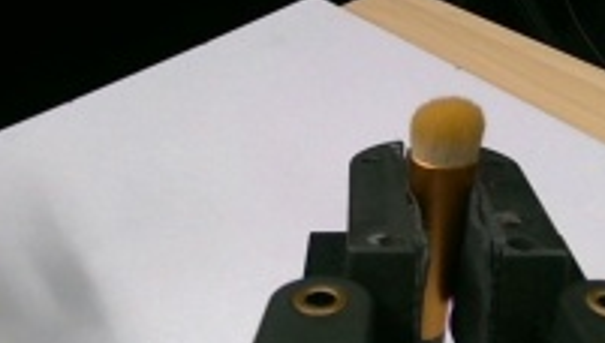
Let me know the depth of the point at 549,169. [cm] 39.2cm
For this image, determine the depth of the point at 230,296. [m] 0.367m
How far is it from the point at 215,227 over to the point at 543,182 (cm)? 20.3cm
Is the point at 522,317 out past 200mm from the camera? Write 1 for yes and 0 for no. 0
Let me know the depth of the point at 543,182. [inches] 15.2in
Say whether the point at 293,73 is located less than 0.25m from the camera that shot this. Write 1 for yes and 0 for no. 0
